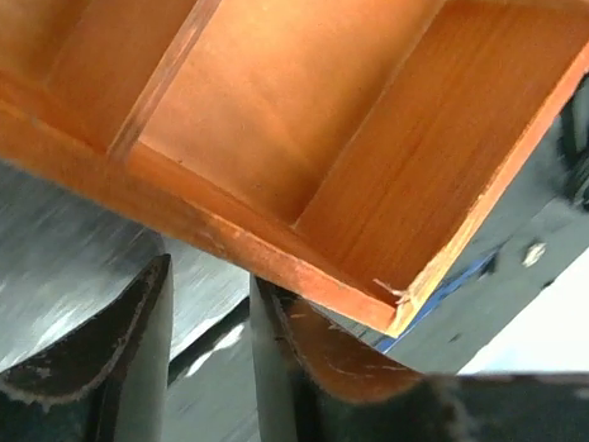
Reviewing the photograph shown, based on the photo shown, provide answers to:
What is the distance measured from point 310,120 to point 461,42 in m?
0.043

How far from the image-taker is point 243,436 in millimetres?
200

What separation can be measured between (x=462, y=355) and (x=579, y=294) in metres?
0.081

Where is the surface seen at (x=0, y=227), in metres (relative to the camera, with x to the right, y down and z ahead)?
(-0.068, 0.002, 0.119)

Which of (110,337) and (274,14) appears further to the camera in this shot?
(274,14)

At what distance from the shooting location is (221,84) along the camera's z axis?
0.129 metres

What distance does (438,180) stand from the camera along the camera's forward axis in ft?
0.453

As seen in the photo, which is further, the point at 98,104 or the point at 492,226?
the point at 492,226

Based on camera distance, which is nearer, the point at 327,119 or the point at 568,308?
the point at 327,119

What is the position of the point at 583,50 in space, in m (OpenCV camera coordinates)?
(0.063, -0.038, 0.128)

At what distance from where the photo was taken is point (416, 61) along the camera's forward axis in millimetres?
154

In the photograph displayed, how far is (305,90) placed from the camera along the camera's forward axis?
0.143 metres

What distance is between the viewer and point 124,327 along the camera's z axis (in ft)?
0.301

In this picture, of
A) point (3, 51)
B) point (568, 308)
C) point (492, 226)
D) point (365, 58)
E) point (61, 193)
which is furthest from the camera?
point (568, 308)

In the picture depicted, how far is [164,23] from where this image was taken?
84 millimetres

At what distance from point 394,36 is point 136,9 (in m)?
0.081

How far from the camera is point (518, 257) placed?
0.246 meters

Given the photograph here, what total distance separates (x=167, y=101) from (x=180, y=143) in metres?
0.011

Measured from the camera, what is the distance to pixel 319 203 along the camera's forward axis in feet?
0.517

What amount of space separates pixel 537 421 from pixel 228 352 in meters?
0.151

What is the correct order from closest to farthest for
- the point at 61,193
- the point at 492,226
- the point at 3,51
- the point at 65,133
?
the point at 65,133 → the point at 3,51 → the point at 61,193 → the point at 492,226

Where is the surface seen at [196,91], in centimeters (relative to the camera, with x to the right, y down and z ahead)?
(-2.3, -3.0, 12.6)

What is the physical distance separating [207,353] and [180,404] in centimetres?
2.0
